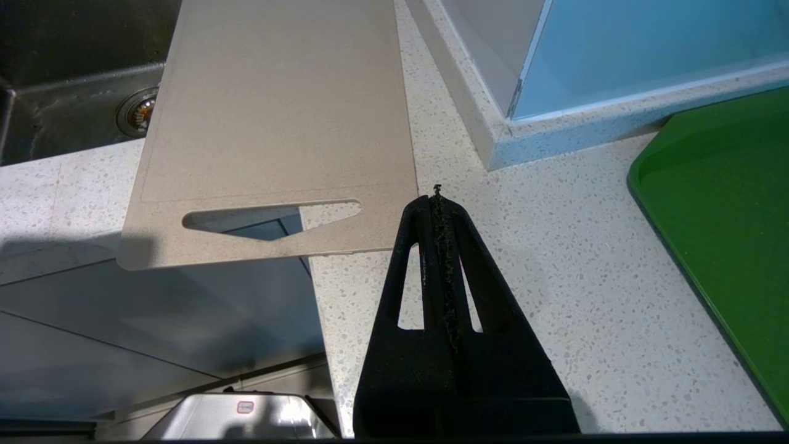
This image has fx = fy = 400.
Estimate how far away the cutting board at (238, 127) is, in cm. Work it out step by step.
True span: about 24.5 cm
Edges: (147, 135), (407, 115)
Apparent span = sqrt((407 - 147)^2 + (135 - 115)^2) = 261 px
Depth = focal length * true span / apparent span = 400 * 24.5 / 261 = 37.5 cm
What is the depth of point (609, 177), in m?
0.348
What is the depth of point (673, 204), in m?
0.338
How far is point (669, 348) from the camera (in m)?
0.286
